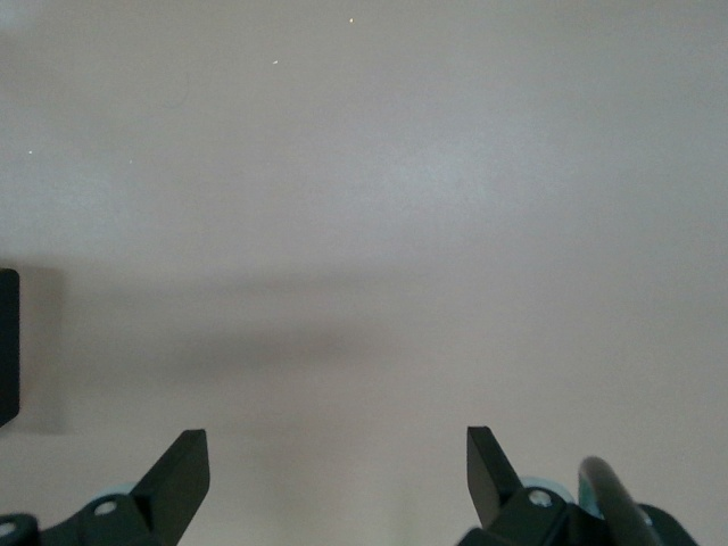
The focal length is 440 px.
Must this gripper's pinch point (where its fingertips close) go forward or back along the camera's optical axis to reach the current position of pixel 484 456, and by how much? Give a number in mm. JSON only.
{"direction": "back", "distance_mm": 37}

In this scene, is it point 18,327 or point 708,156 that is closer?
point 708,156

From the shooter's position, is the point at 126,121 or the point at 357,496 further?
the point at 357,496

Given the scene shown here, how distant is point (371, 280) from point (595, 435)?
15.79 inches

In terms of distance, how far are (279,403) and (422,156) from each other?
40.8cm

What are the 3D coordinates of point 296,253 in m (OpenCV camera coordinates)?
(-0.099, -0.030, 0.616)

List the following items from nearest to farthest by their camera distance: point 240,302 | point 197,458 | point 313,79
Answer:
point 197,458, point 313,79, point 240,302

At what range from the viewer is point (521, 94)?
580 millimetres

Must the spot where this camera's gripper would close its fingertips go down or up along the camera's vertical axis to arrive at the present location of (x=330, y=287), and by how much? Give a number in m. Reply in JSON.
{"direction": "up", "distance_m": 0.042}

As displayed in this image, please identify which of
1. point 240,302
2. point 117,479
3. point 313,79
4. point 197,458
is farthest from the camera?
point 117,479

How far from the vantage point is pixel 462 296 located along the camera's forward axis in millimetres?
619

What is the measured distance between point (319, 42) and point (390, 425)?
0.543 metres

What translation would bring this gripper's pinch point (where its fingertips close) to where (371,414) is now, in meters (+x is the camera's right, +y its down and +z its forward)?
(0.017, 0.145, 0.481)

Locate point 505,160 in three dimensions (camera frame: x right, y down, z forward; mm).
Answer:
(187, -154, 593)

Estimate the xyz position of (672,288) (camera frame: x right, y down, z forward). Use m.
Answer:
(0.428, 0.019, 0.610)

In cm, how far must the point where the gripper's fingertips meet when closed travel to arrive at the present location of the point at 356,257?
45.9

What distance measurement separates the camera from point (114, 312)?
635 mm

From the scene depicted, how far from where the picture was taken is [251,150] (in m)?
0.599

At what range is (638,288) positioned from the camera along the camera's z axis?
0.611 m

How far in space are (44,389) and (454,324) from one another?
61.6 centimetres

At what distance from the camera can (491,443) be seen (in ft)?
0.438

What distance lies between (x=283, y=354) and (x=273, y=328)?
41 mm

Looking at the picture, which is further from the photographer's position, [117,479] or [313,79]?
[117,479]

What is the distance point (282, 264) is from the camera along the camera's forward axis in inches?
24.38

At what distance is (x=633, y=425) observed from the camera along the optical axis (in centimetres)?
63.8

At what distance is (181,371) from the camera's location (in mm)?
644

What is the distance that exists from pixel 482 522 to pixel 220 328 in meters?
0.556
